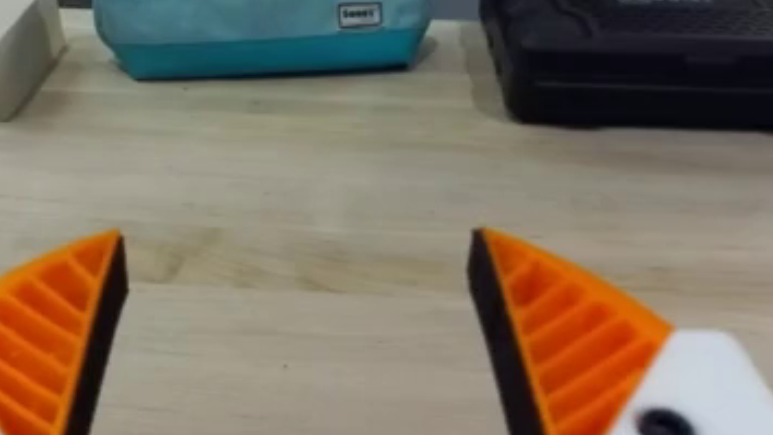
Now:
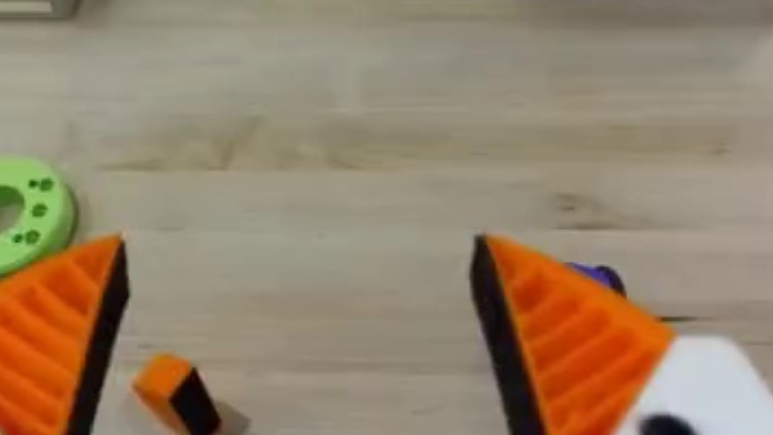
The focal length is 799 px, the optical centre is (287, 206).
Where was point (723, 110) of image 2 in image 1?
out of view
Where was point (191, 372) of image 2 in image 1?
out of view
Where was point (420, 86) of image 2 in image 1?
[416, 210]
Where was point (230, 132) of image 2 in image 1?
[180, 243]
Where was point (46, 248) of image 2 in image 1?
out of view
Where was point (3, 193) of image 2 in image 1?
out of view
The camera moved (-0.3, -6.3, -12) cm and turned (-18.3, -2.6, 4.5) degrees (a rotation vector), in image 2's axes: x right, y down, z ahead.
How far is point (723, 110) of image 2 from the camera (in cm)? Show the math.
Match in image 1: out of view, so can't triangulate
Estimated depth ~ 51.1 cm
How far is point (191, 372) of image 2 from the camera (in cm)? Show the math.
Match in image 1: out of view, so can't triangulate
Estimated depth ~ 37.4 cm
